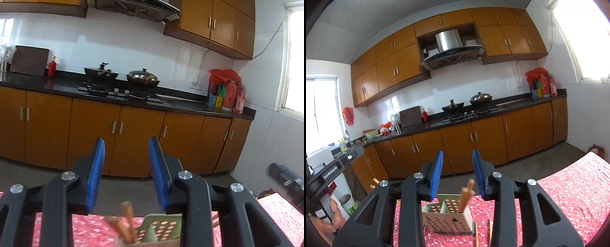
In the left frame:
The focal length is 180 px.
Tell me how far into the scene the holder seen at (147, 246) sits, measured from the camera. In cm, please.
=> The depth is 23.1 cm.
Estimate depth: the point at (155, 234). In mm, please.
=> Somewhere near 287 mm.
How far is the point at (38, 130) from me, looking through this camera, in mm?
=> I'd say 1193 mm.
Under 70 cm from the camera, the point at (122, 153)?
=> no
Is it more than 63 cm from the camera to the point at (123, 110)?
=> yes
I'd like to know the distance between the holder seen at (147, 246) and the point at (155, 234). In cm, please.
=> They're about 5.9 cm apart.
